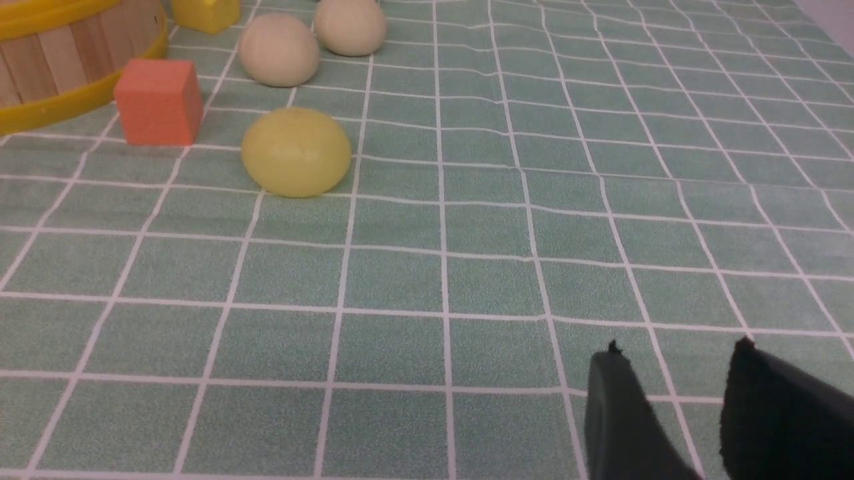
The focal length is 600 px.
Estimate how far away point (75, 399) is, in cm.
22.9
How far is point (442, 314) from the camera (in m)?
0.273
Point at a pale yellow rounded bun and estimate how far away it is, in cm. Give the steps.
Pixel: (277, 45)
Edge pixels: (238, 50), (319, 50)
Size in pixels = 319 − 238 = 81 px
True size ≈ 5.2 cm
Depth = focal length × true size ÷ size in pixels = 600 × 5.2 ÷ 81 = 38.5 cm
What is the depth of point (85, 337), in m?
0.249
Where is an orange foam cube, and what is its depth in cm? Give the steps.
Pixel: (155, 94)
Edge pixels: (158, 59), (158, 145)
Size in pixels = 145 − 59 = 86 px
True size ≈ 4.8 cm
Depth = focal length × true size ÷ size in pixels = 600 × 4.8 ÷ 86 = 33.5 cm
